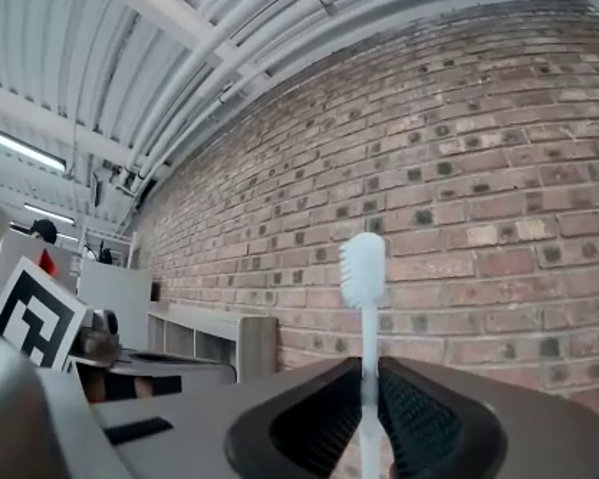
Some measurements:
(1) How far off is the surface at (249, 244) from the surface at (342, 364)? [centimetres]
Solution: approx. 77.8 centimetres
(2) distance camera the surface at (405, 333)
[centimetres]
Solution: approx. 39.2 centimetres
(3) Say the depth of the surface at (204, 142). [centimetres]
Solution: approx. 168.8 centimetres
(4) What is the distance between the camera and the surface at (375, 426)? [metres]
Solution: approx. 0.090 metres
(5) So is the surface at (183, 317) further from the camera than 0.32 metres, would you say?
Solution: yep
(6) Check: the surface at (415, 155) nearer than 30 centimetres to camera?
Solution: nope
